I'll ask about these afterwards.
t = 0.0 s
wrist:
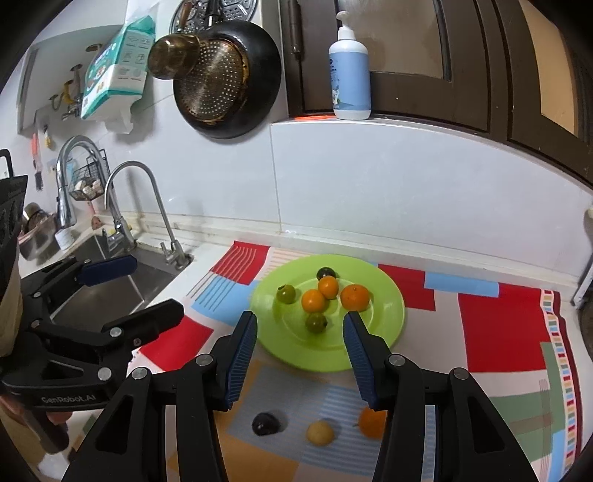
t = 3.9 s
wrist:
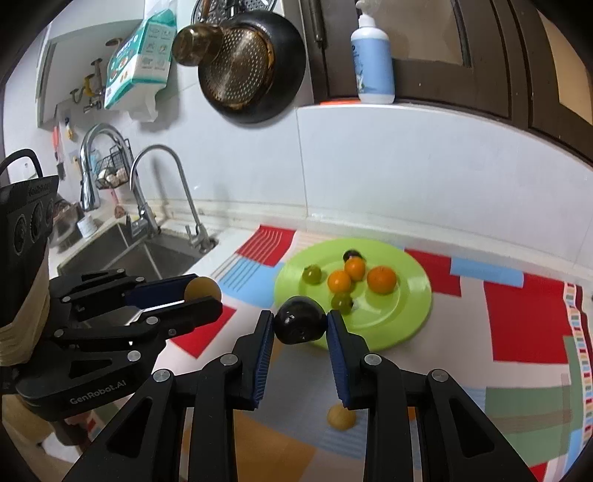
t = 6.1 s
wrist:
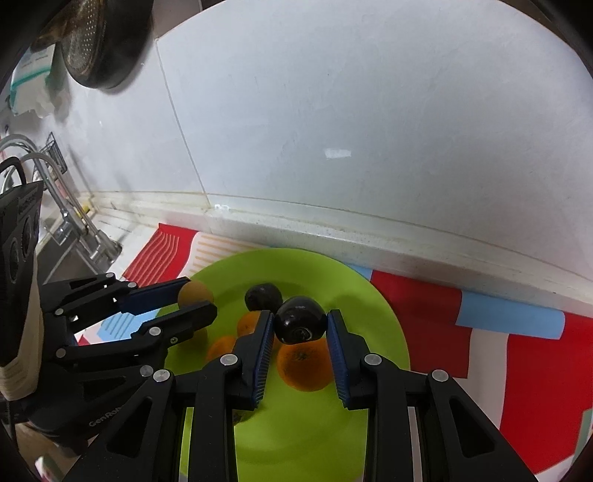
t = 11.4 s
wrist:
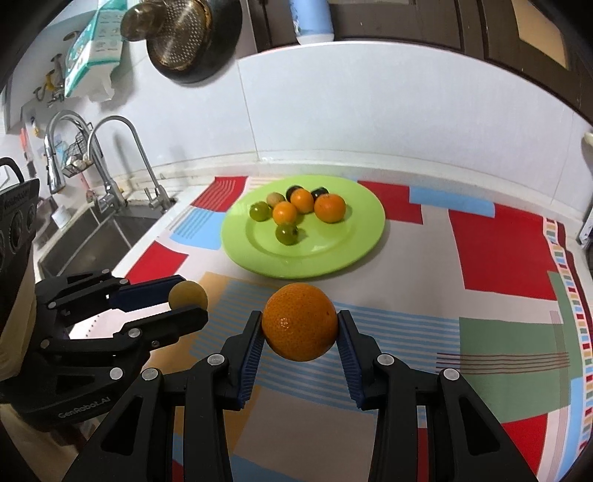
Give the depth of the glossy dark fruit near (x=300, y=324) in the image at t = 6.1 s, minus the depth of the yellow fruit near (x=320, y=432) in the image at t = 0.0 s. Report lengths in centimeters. -5.4 cm
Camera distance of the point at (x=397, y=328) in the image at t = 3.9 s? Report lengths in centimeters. 24.4 cm
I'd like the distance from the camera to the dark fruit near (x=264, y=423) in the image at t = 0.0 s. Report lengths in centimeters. 17.9 cm
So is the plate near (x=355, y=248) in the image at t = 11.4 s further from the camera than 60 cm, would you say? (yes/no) No
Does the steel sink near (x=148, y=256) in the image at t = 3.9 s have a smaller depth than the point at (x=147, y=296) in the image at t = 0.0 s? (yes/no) No
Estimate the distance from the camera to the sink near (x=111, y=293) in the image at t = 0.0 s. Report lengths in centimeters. 40.6 cm
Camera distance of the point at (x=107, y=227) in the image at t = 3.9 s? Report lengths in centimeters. 76.6 cm
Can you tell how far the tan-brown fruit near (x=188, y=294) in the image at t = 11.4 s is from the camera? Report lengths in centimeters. 12.9 cm
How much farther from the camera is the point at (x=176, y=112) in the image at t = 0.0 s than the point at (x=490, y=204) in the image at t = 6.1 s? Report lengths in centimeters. 23.9 cm
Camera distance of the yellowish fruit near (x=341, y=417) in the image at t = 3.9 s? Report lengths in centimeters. 16.4 cm
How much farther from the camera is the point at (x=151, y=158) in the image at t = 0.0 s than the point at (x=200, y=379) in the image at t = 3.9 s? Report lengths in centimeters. 39.0 cm
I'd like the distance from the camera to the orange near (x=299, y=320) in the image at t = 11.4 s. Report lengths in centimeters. 9.9 cm
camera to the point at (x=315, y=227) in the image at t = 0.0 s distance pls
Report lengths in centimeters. 41.2 cm
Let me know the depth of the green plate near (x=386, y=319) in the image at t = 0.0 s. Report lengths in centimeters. 28.8 cm
